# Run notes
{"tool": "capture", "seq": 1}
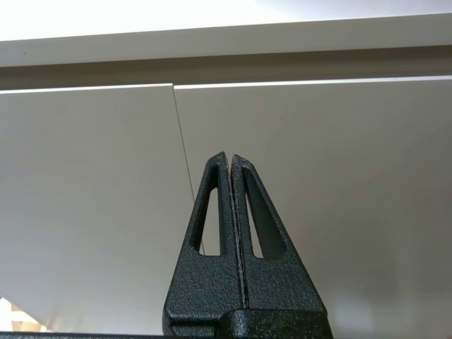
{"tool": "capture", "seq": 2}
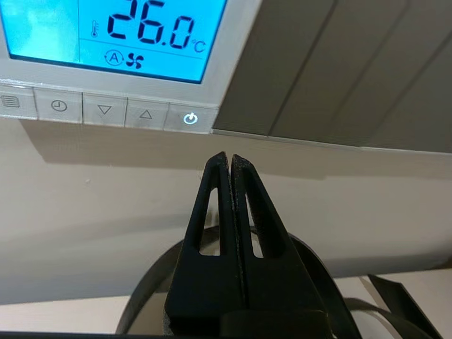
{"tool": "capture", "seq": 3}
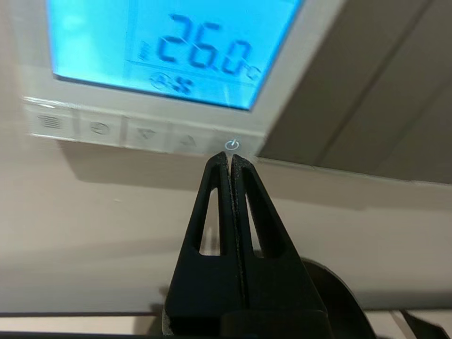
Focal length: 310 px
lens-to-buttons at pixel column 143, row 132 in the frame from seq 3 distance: 108 mm
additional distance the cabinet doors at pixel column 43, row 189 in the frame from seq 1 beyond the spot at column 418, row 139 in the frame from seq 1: 72 mm
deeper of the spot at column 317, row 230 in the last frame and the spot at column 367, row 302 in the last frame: the spot at column 367, row 302 in the last frame
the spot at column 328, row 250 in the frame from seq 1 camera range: 460 mm
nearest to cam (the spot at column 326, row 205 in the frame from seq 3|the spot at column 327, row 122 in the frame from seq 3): the spot at column 327, row 122 in the frame from seq 3
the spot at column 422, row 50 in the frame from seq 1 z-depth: 264 mm
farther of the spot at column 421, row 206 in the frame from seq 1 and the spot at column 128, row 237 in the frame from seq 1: the spot at column 128, row 237 in the frame from seq 1
